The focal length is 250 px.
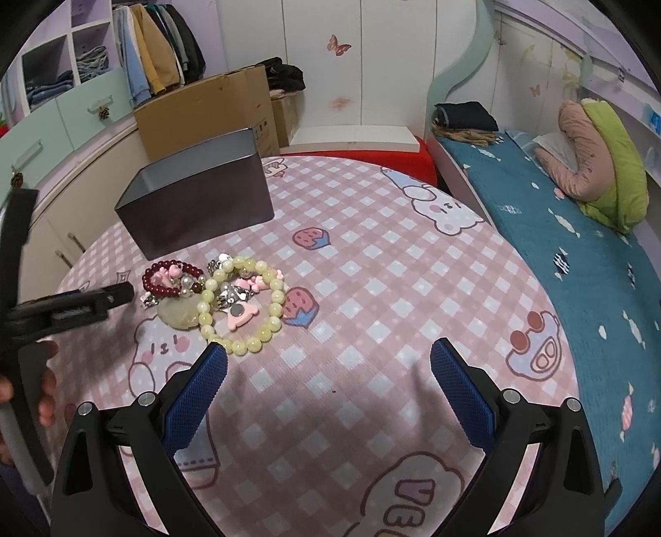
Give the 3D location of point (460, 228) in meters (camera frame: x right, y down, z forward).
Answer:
(0.123, -0.043, 0.207)

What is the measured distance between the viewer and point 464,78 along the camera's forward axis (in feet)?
3.058

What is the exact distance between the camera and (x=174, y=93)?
559 mm

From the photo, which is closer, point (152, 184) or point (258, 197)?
point (258, 197)

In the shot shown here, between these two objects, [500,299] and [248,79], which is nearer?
[500,299]

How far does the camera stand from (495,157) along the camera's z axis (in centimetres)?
92.7

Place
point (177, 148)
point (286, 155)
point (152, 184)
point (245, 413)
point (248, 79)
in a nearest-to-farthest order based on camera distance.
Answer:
point (245, 413)
point (152, 184)
point (248, 79)
point (177, 148)
point (286, 155)

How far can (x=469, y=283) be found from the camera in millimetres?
169

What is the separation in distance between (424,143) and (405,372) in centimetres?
149.7

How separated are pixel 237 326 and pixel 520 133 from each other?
1787 millimetres

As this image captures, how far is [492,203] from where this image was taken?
699 mm

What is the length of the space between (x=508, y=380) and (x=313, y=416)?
0.396 feet

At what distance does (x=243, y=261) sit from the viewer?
17.9 centimetres

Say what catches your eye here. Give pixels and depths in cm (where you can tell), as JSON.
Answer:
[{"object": "pink checked tablecloth", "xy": [372, 289], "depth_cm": 17.3}, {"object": "cardboard box", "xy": [207, 112], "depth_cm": 62.8}, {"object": "pale yellow bead bracelet", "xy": [271, 314]}, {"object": "blue cover", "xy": [578, 248]}, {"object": "dark red bead bracelet", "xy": [154, 281]}, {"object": "pale green stone", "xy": [179, 315], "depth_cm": 16.1}]

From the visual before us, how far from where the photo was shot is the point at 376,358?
142 millimetres

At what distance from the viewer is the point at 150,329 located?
0.164 m

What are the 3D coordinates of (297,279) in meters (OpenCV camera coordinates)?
(-0.021, 0.003, 0.184)

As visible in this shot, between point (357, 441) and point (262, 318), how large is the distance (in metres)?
0.099
